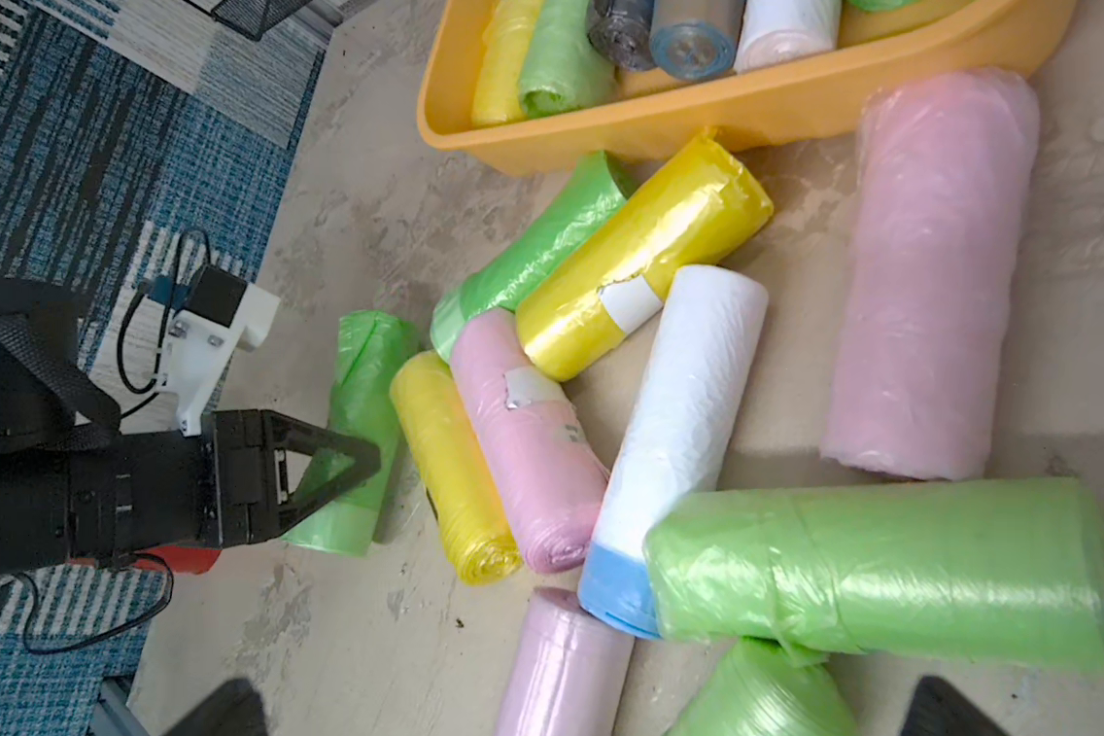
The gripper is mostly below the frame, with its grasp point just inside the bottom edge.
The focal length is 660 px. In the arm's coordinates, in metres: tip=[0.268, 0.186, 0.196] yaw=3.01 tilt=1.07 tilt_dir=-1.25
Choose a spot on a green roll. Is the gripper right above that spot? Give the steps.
Green roll: at (886, 575)
Going straight down, the gripper lands at: (923, 704)
Error right in the image ≈ 0.009 m, ignoring height (the point only appears left of the landing spot because of the viewpoint)
Error up in the image ≈ 0.034 m
Image right, in the arm's axes = (cos(yaw), sin(yaw)) = (cos(3.01), sin(3.01)) = (-0.991, 0.131)
Image up, in the arm's axes = (-sin(yaw), cos(yaw)) = (-0.131, -0.991)
Move = error right × image right + error up × image up = 0.009 × (-0.991, 0.131) + 0.034 × (-0.131, -0.991) = (-0.013, -0.033) m
Goal = tip + move = (0.268, 0.186) + (-0.013, -0.033) = (0.255, 0.153) m
Distance to move = √((-0.013)² + (-0.033)²) = 0.035 m
Lined up (within 0.02 m)? 0.035 ≥ 0.02, so no
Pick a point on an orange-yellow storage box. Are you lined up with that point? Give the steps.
Orange-yellow storage box: at (718, 115)
Going straight down, the gripper lands at: (923, 704)
Error right in the image ≈ -0.021 m
Error up in the image ≈ 0.209 m
Image right, in the arm's axes = (cos(yaw), sin(yaw)) = (cos(3.01), sin(3.01)) = (-0.991, 0.131)
Image up, in the arm's axes = (-sin(yaw), cos(yaw)) = (-0.131, -0.991)
Move = error right × image right + error up × image up = -0.021 × (-0.991, 0.131) + 0.209 × (-0.131, -0.991) = (-0.007, -0.210) m
Goal = tip + move = (0.268, 0.186) + (-0.007, -0.210) = (0.261, -0.024) m
Distance to move = √((-0.007)² + (-0.210)²) = 0.210 m
Lined up (within 0.02 m)? 0.210 ≥ 0.02, so no
